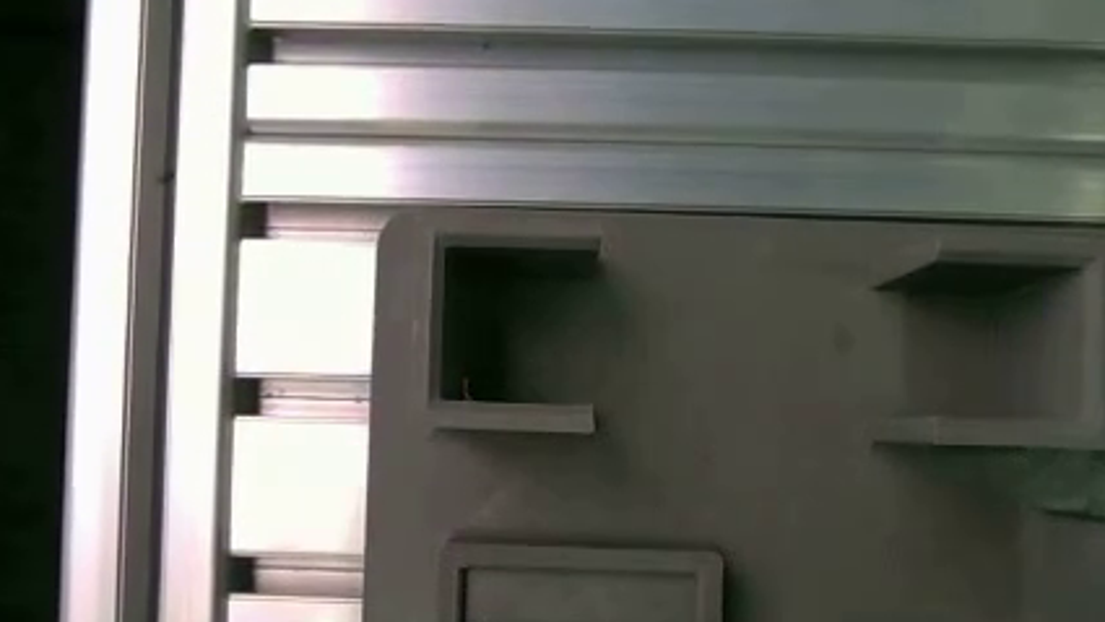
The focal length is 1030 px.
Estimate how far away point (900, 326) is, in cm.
22.3
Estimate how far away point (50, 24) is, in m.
1.124
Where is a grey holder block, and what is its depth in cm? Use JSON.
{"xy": [562, 589], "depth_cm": 21.3}
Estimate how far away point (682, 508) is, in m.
0.222
